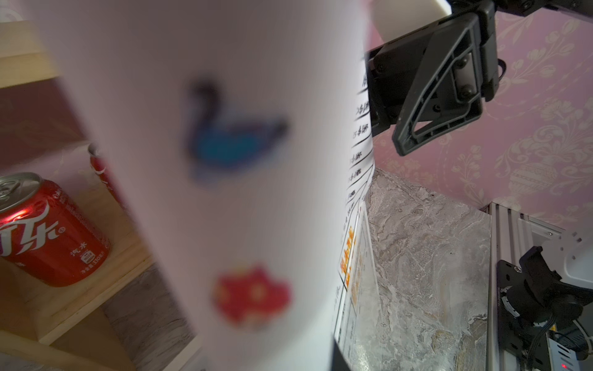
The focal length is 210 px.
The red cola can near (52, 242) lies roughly 26 centimetres from the fingertips.
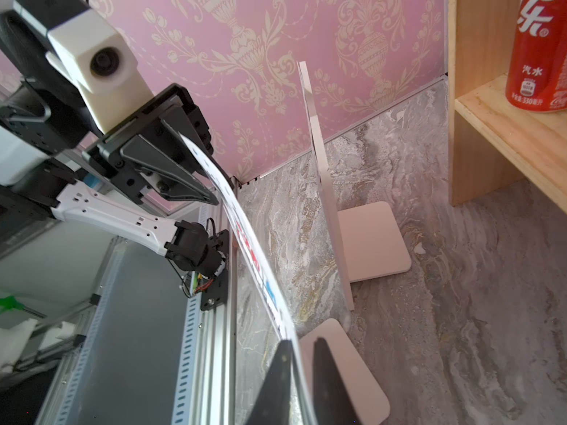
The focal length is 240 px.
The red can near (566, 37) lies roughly 28 centimetres from the fingertips.
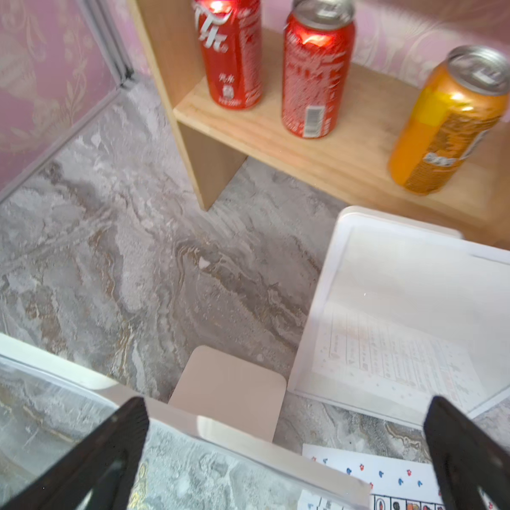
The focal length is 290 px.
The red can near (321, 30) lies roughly 26 centimetres from the fingertips.
